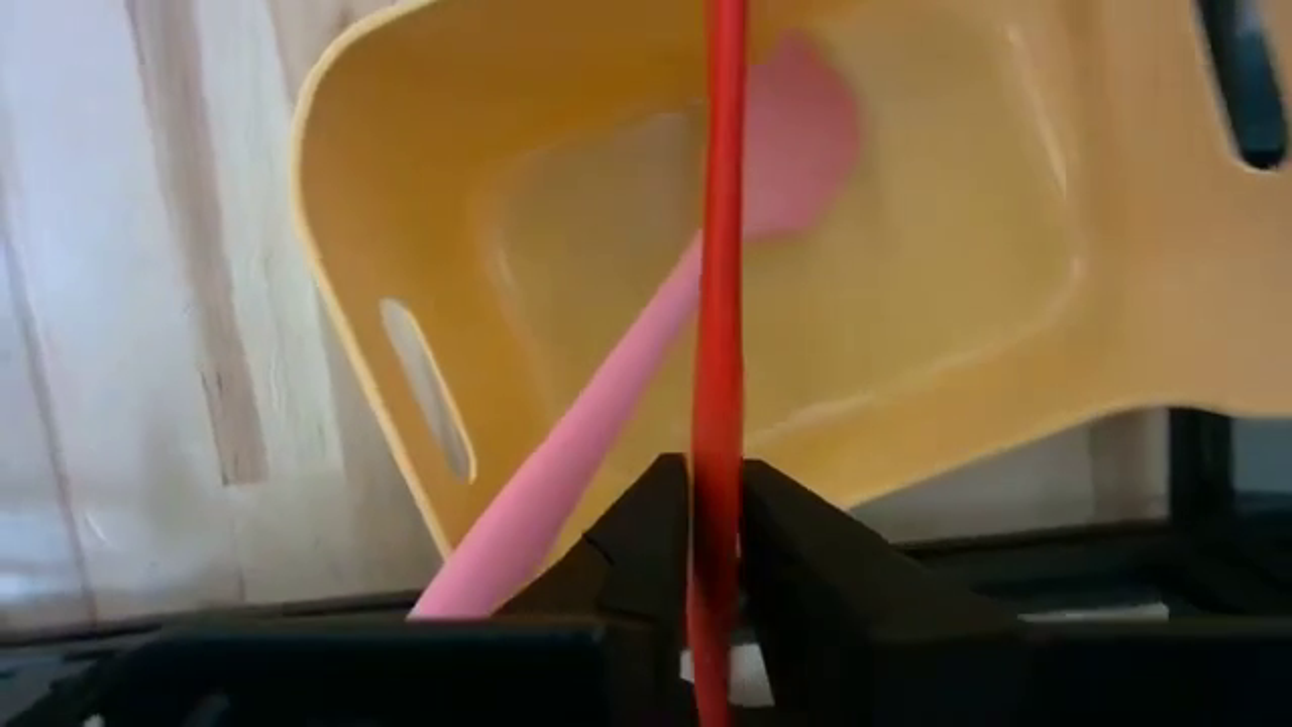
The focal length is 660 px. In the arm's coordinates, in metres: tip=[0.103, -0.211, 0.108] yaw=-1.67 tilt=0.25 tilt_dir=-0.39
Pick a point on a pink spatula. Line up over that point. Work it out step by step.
Pink spatula: at (800, 112)
Where the gripper would land: (712, 484)
Gap right in the image ≈ 0.042 m
Gap up in the image ≈ 0.089 m
Image right, in the arm's axes = (cos(yaw), sin(yaw)) = (cos(-1.67), sin(-1.67)) = (-0.099, -0.995)
Image up, in the arm's axes = (-sin(yaw), cos(yaw)) = (0.995, -0.099)
Move = gap right × image right + gap up × image up = 0.042 × (-0.099, -0.995) + 0.089 × (0.995, -0.099) = (0.084, -0.051) m
New position = tip + move = (0.103, -0.211) + (0.084, -0.051) = (0.187, -0.262) m
Length of the move = √(0.084² + (-0.051)²) = 0.098 m
Lined up before the move (within 0.02 m)? 0.098 ≥ 0.02, so no
